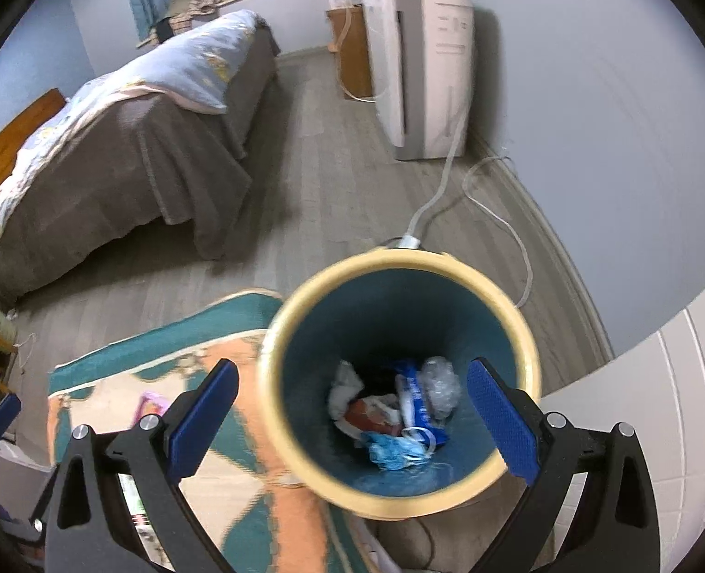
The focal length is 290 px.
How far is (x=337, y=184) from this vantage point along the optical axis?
79.6cm

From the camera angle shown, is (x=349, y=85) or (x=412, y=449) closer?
(x=412, y=449)

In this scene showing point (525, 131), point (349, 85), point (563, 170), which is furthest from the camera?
point (349, 85)

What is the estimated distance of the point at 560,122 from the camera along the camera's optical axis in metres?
0.386

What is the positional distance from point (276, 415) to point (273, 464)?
0.057 metres

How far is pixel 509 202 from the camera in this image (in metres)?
0.660

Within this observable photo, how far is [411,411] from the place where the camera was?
37.3 cm

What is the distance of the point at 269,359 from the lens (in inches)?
9.69

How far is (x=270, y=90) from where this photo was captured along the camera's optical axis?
4.822ft

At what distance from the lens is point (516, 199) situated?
0.639 meters

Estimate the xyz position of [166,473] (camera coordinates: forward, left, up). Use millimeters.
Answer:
(47, 45, -46)

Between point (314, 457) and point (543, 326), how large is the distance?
51.1cm

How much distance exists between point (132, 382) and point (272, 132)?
111.7cm

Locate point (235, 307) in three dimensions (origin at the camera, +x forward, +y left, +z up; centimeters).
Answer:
(31.9, 13.9, -2.5)

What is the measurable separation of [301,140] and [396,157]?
40.2cm

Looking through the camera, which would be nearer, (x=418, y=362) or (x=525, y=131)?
(x=418, y=362)

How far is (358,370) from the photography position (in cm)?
43.2

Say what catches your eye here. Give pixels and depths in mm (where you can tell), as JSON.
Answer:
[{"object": "crumpled blue wad", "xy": [392, 449], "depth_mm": 354}, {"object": "white wad", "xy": [343, 387], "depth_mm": 409}, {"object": "white panel", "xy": [657, 422]}]
